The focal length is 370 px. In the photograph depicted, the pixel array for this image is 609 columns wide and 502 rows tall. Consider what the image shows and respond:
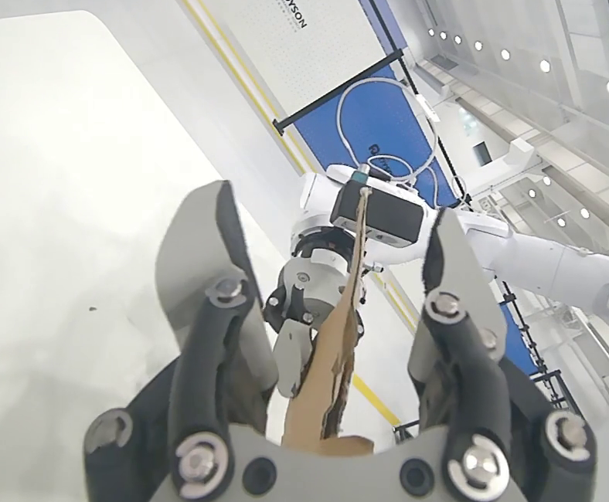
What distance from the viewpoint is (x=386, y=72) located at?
266.4 centimetres

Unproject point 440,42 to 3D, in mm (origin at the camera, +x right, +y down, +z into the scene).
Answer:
(2623, -4042, 6558)

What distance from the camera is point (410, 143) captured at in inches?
116.73

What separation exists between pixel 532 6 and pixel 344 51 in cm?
415.1

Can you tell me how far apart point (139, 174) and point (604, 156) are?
6392 mm

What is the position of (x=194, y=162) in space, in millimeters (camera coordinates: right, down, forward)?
(-177, -142, 602)

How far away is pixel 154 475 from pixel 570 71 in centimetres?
652.3

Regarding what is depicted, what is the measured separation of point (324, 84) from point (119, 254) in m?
2.677

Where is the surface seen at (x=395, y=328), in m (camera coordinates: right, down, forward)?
(0.851, 0.729, 3.477)

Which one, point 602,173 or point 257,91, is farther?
point 602,173

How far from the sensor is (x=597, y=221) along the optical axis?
4997mm

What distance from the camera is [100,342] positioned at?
345 mm

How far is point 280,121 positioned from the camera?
291.6cm

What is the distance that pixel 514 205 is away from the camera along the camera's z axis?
5.993 metres

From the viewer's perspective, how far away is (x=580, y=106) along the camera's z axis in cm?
484.1

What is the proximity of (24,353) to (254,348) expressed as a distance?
278 mm

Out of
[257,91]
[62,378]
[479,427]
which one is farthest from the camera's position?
[257,91]

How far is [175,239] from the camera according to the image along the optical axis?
0.101 meters

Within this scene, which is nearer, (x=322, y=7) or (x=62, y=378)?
(x=62, y=378)

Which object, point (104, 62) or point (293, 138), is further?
point (293, 138)

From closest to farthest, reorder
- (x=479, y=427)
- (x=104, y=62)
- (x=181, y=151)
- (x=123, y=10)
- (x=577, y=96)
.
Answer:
(x=479, y=427)
(x=104, y=62)
(x=181, y=151)
(x=123, y=10)
(x=577, y=96)

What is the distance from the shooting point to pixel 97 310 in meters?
0.353

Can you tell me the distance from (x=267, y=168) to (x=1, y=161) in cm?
222.0
